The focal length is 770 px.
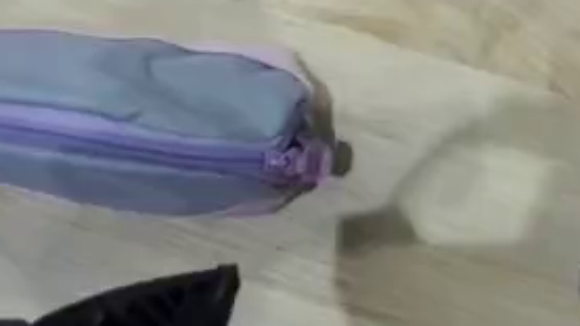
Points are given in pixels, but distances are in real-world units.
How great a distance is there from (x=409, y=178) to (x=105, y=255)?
163 mm

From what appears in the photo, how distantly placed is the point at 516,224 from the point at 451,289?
0.046 m

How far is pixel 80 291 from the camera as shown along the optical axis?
41.7 centimetres

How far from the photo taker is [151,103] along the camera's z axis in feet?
1.052

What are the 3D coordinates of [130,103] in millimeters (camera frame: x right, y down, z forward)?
(-62, -23, 320)

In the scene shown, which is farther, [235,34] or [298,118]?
[235,34]

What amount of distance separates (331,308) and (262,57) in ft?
0.431

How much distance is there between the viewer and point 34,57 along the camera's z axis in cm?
34.6

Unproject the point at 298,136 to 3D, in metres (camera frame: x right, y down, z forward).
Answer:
(0.004, -0.011, 0.341)

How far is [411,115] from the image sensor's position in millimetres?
377

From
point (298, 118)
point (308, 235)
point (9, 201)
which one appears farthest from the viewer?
point (9, 201)

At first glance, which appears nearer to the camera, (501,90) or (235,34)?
(501,90)

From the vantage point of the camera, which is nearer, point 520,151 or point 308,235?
point 520,151

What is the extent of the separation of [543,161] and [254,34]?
0.515ft

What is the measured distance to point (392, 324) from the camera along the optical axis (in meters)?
0.381

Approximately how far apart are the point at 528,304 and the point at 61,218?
24.4 centimetres

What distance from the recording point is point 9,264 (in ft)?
1.397

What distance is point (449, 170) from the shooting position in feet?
1.225

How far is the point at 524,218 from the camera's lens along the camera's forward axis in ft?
1.198

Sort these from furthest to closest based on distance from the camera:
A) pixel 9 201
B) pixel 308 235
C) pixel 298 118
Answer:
pixel 9 201, pixel 308 235, pixel 298 118

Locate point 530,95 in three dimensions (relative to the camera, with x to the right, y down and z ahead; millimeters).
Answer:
(117, -34, 364)

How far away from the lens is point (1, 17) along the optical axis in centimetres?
42.3

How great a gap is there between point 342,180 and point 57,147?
13.5 centimetres
